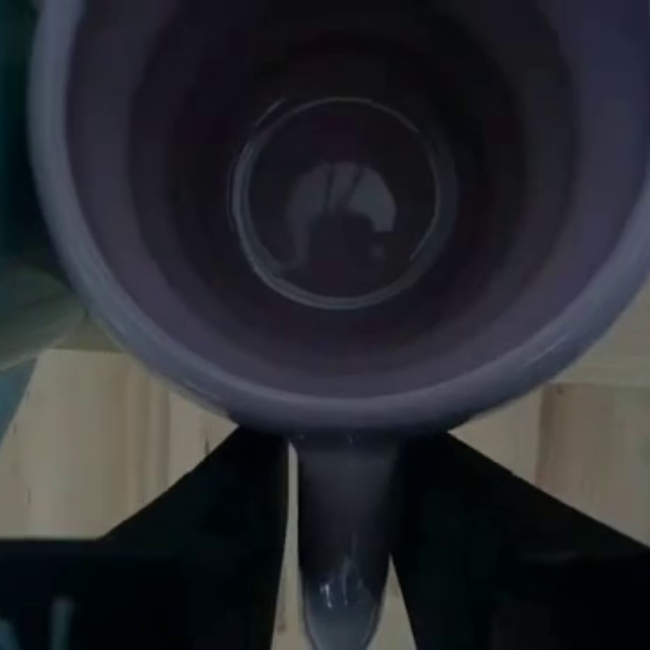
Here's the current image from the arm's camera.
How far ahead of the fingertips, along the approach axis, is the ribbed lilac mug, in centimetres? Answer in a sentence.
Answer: Along where the gripper points, the separation between its tips and the ribbed lilac mug is 3.6 cm.
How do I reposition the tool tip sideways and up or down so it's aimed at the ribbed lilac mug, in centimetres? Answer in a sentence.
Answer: Relative to where the gripper currently aims, the ribbed lilac mug lies 0.7 cm right and 4.2 cm up.
